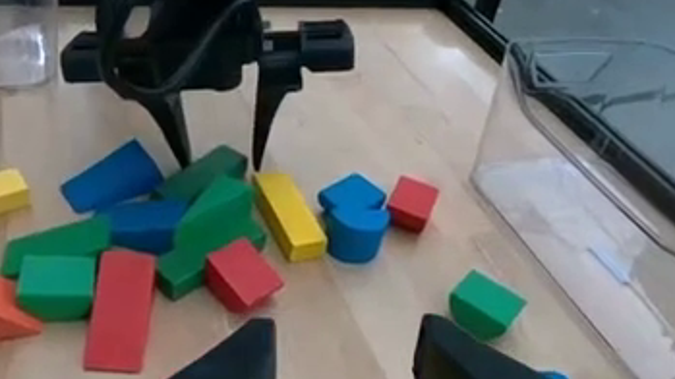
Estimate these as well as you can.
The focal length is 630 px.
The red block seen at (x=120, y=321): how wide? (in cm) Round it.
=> Approx. 3 centimetres.
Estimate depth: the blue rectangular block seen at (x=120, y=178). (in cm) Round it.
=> Approx. 42 centimetres.
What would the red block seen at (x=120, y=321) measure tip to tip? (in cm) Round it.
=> Approx. 6 centimetres.
